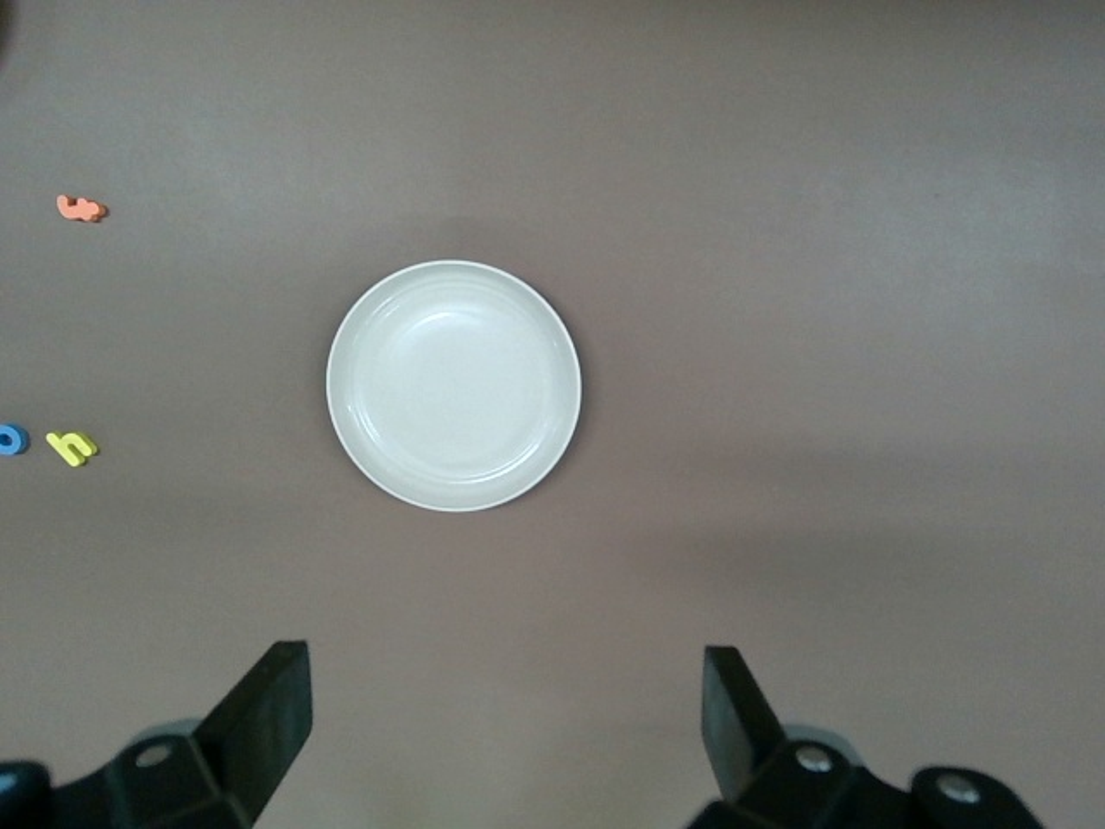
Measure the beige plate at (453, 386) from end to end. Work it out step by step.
True span ≈ 20.0 cm
Edge pixels: (327, 386), (582, 386)
Span in pixels = 582 − 327 = 255 px
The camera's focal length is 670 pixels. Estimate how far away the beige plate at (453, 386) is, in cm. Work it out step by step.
Depth = focal length × true span ÷ span in pixels = 670 × 20.0 ÷ 255 = 52.5 cm
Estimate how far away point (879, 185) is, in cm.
52.1
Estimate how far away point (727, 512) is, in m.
0.570
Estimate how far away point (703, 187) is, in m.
0.521
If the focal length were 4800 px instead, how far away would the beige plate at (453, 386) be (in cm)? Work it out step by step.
Depth = focal length × true span ÷ span in pixels = 4800 × 20.0 ÷ 255 = 376.5 cm
